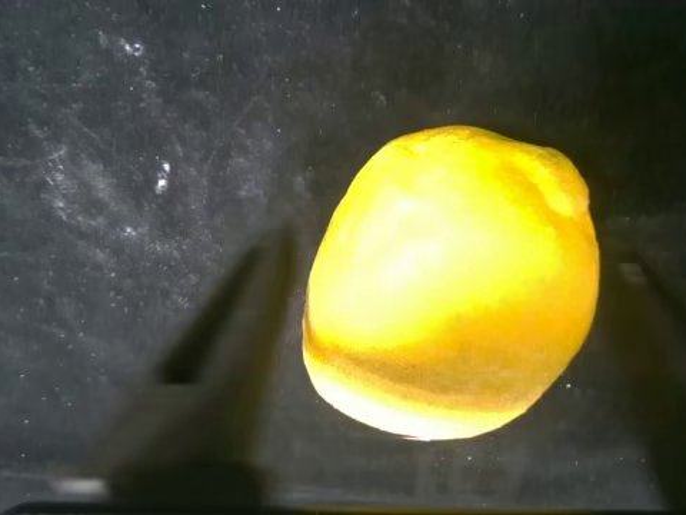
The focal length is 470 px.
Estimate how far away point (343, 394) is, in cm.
10.3
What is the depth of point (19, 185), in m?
0.135
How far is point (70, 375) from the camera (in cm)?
19.5
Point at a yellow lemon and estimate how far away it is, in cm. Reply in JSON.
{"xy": [453, 293], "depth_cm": 8.5}
